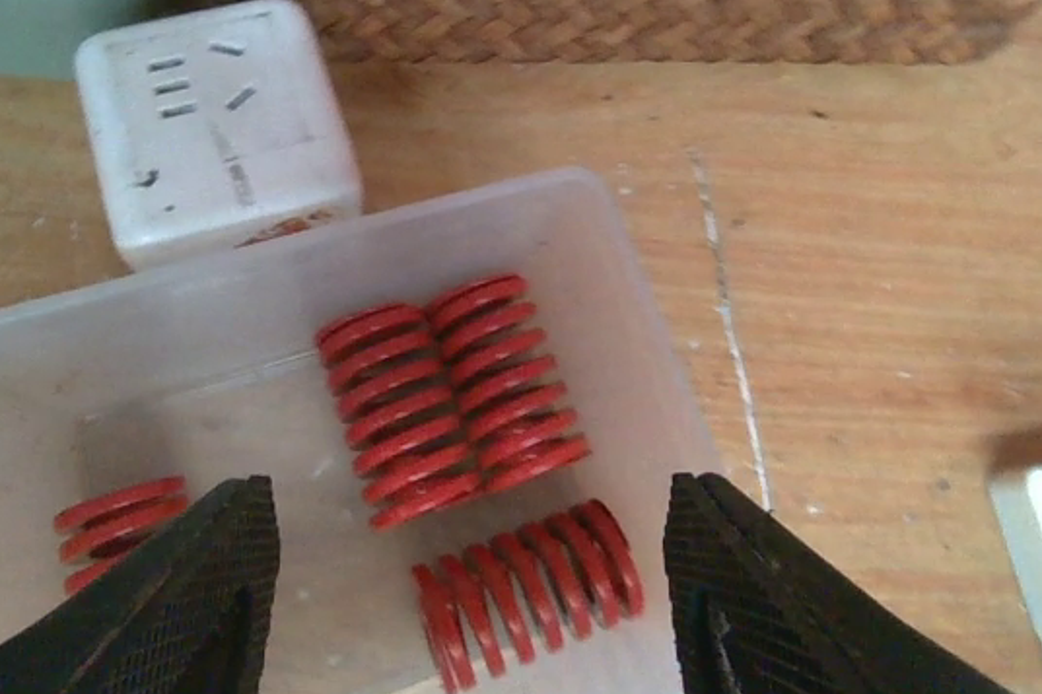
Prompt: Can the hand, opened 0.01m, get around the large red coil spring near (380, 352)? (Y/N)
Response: N.

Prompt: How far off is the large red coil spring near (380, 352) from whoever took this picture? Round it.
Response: 19cm.

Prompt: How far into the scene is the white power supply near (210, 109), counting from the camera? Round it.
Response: 17cm.

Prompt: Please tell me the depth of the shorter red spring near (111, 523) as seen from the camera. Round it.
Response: 17cm.

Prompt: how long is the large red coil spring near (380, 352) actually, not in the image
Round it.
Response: 5cm.

